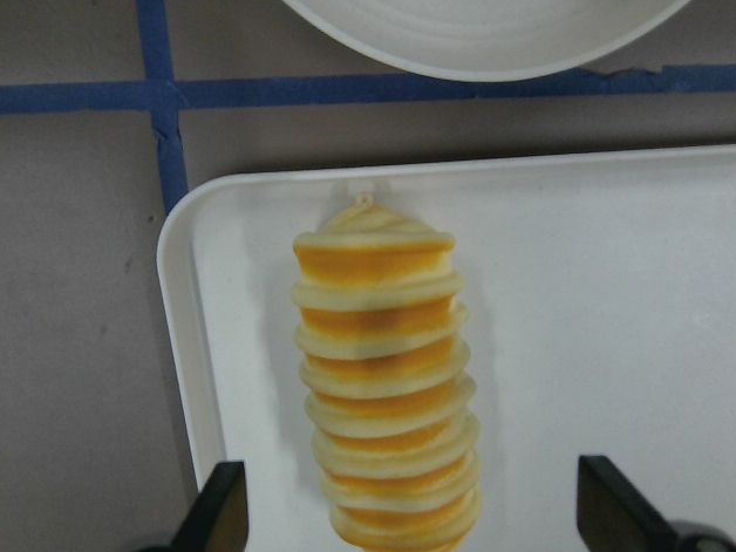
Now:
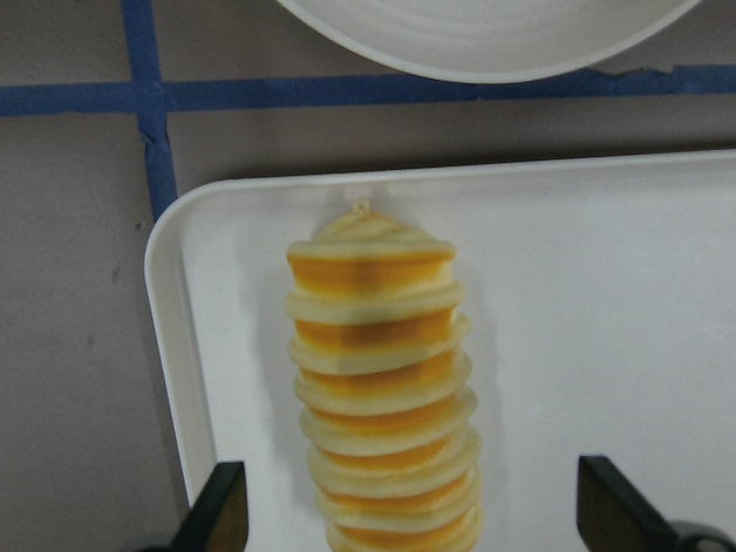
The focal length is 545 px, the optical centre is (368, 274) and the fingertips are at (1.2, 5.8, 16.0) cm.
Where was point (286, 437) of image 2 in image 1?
[291, 422]
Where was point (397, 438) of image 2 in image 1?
[399, 421]
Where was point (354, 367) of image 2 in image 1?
[359, 352]
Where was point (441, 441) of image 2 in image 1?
[441, 423]
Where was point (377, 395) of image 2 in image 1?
[380, 379]
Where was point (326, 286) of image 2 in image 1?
[331, 275]
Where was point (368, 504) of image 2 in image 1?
[371, 485]
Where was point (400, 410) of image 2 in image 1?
[401, 394]
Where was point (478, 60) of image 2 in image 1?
[477, 60]
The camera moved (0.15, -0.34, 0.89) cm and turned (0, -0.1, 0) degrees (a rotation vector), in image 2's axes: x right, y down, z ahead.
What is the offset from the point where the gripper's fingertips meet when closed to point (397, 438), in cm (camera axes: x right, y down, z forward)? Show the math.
Match in image 1: (399, 421)
Lens distortion: small
Without the rotation = (399, 421) rotated by (0, 0.1, 0) degrees = (400, 421)
Parallax in y = 421 - 438 = -17 px
Pixels from centre = 421 - 274 = 147 px
Depth = (focal length * move down - pixels from centre * move ahead) / parallax = (545 * (-0.34) - 147 * 0.89) / (-17) = (-185.3 - 130.83) / (-17) = -316.13 / (-17) = 18.6 cm
Right of the camera = (x - centre x) * depth / focal length = (397 - 368) * 18.6 / 545 = 1.0 cm
Down from the camera = (y - centre y) * depth / focal length = (438 - 274) * 18.6 / 545 = 5.6 cm
From the fingertips = (right, down, depth) - fingertips = (1.0, 5.6, 18.6) - (1.2, 5.8, 16.0) = (-0.2, -0.2, 2.6) cm
Between the fingers? no
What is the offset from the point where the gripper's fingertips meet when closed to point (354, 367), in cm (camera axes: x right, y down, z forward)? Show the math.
Match in image 1: (359, 352)
Lens distortion: small
Without the rotation = (359, 352) rotated by (0, 0.1, 0) degrees = (360, 352)
Parallax in y = 352 - 367 = -15 px
Pixels from centre = 352 - 274 = 78 px
Depth = (focal length * move down - pixels from centre * move ahead) / parallax = (545 * (-0.34) - 78 * 0.89) / (-15) = (-185.3 - 69.42) / (-15) = -254.72 / (-15) = 17.0 cm
Right of the camera = (x - centre x) * depth / focal length = (354 - 368) * 17.0 / 545 = -0.4 cm
Down from the camera = (y - centre y) * depth / focal length = (367 - 274) * 17.0 / 545 = 2.9 cm
From the fingertips = (right, down, depth) - fingertips = (-0.4, 2.9, 17.0) - (1.2, 5.8, 16.0) = (-1.6, -2.9, 1.0) cm
Between the fingers? no
